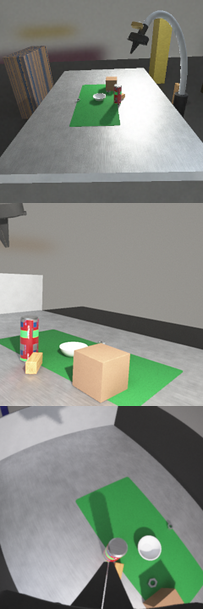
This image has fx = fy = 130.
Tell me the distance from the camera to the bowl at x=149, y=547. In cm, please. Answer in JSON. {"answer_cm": 47.0}
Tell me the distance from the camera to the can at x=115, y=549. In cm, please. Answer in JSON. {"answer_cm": 32.9}
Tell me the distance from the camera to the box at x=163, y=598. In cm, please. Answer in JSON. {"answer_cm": 30.5}
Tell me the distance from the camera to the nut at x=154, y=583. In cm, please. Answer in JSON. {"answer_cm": 39.7}
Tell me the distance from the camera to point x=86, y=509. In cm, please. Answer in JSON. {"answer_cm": 52.9}
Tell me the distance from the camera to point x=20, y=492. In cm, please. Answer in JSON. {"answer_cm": 53.8}
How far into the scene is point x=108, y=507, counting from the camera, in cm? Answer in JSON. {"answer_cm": 54.3}
